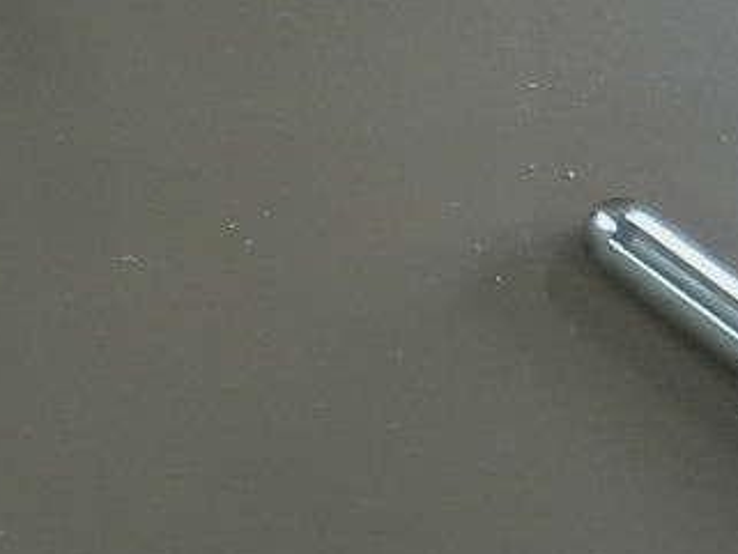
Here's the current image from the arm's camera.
<question>Point (495,159) closer than 20 inches to the lens?
[a] No
[b] Yes</question>
<answer>b</answer>
<question>Work out how far point (709,279) is from point (686,316).</question>
<answer>0.6 inches.</answer>
<question>Depth of point (686,316) from the viewer?
[a] 13.3 inches
[b] 7.1 inches</question>
<answer>a</answer>
<question>From where this photo was taken, how far away is point (442,201)?
[a] 13.1 inches
[b] 7.2 inches</question>
<answer>a</answer>
<question>Could you estimate how far point (49,185) is from the camera?
[a] 12.7 inches
[b] 18.9 inches</question>
<answer>a</answer>
<question>How much distance lies between point (465,132) and point (495,159), point to point?</question>
<answer>0.5 inches.</answer>
<question>What is the depth value of point (364,451)?
[a] 12.7 inches
[b] 25.0 inches</question>
<answer>a</answer>
<question>Could you check if point (465,132) is closer to the camera than 18 inches?
[a] Yes
[b] No</question>
<answer>a</answer>
